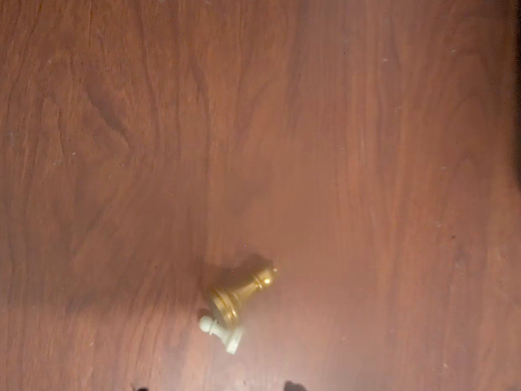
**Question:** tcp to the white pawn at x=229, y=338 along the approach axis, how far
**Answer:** 5 centimetres or so.

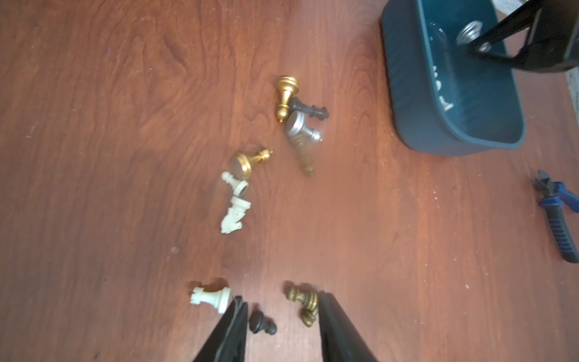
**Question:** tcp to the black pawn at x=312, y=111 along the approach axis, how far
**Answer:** 18 centimetres or so.

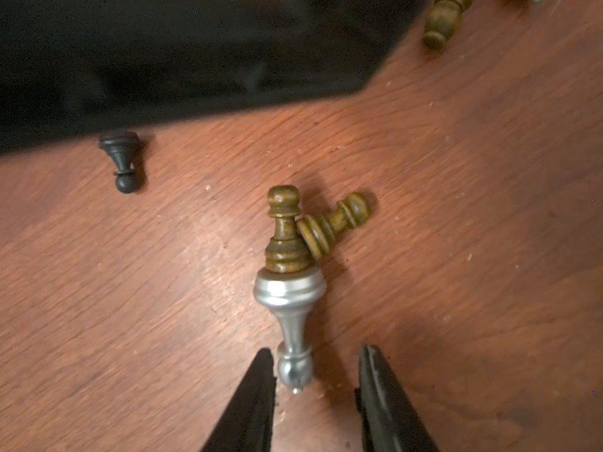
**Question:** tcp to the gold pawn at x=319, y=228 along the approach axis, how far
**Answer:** 3 centimetres or so.

